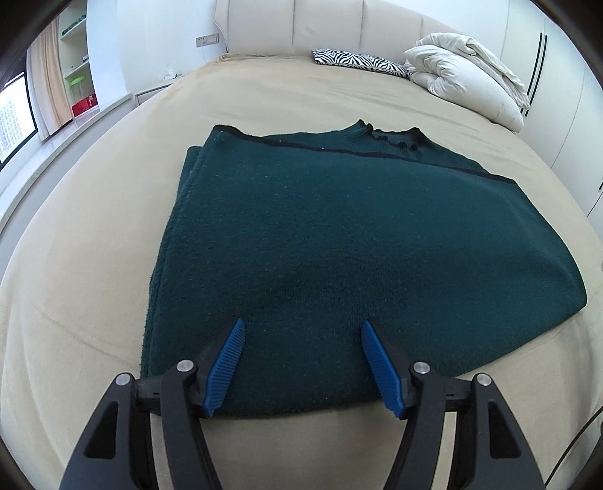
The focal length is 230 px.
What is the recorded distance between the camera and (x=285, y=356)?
10.2 cm

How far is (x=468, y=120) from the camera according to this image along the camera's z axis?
0.470 metres

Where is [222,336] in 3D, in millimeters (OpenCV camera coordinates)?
(-33, 33, 92)

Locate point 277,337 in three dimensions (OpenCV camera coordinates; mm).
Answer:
(-10, 37, 106)

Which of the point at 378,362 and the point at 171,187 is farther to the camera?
the point at 171,187

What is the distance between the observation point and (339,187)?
164mm

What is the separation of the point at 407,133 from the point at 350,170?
0.510 feet

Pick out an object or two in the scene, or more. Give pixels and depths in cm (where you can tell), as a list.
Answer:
- dark green knitted sweater [339, 245]: 13.3 cm
- padded headboard [320, 26]
- window [14, 112]
- beige bed [95, 245]
- bundled white duvet [467, 72]
- zebra-print cushion [361, 62]

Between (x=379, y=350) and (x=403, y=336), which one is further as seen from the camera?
(x=403, y=336)

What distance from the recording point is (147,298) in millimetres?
119

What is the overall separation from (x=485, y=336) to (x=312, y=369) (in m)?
0.119

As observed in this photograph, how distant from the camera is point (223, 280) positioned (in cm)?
11.7

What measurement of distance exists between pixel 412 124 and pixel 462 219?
11.05 inches

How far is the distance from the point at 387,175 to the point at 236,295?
0.515ft

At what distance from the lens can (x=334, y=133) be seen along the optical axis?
0.765ft

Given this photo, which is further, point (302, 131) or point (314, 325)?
point (302, 131)

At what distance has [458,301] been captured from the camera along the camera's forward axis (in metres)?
0.123

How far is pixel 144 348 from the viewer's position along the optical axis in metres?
0.094
